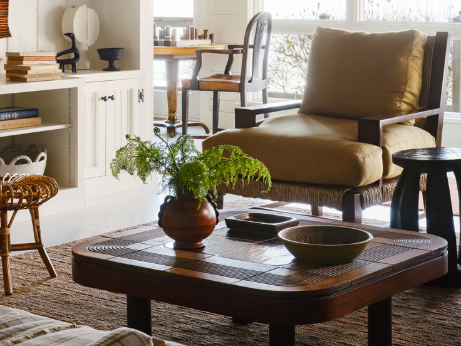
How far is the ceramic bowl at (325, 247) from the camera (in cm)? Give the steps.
Opposite edges: (279, 237), (372, 237)
True size ~ 27.7 cm
Apparent size = 372 - 279 = 93 px
Focal length ~ 890 px
Depth = focal length * true size / apparent size = 890 * 27.7 / 93 = 265.1 cm
